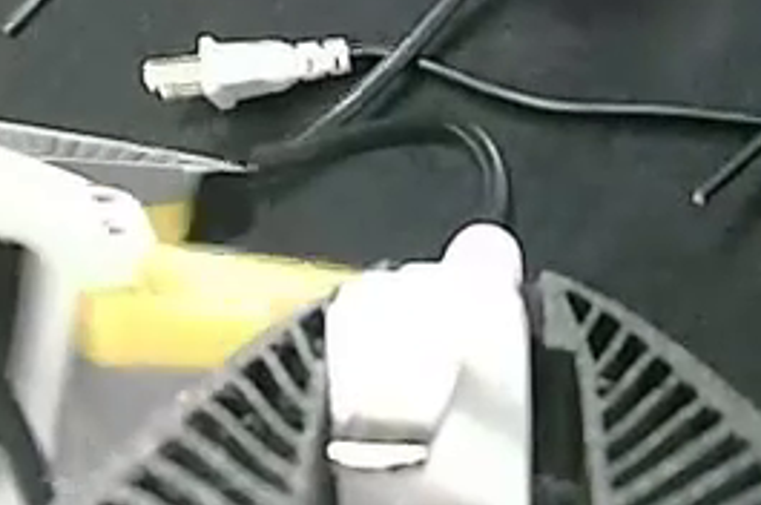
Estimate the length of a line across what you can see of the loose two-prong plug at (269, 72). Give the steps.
Real size ≈ 5.2 cm
Edge pixels: (142, 70), (343, 74)
Size in pixels = √((343 - 142)² + (74 - 70)²) = 201 px
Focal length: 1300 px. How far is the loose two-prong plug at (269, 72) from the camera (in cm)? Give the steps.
Depth = focal length · real size / size in pixels = 1300 · 5.2 / 201 = 33.6 cm
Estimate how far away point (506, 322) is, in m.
0.119
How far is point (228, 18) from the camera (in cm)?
37.3
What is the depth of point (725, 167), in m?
0.306
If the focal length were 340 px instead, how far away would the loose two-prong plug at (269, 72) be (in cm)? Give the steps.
Depth = focal length · real size / size in pixels = 340 · 5.2 / 201 = 8.8 cm
